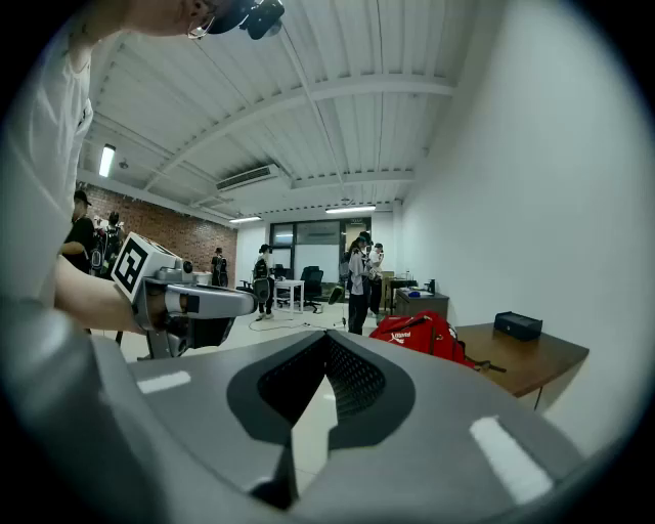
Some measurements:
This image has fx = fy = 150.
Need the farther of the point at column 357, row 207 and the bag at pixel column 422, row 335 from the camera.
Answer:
point at column 357, row 207
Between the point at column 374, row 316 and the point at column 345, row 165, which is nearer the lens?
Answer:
point at column 345, row 165
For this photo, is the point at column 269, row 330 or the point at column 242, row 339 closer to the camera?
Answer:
point at column 242, row 339
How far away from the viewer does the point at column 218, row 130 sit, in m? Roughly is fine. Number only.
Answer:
1.3
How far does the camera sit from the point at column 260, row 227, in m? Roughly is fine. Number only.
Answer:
4.7
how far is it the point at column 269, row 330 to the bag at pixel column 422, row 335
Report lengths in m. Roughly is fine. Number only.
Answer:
2.5
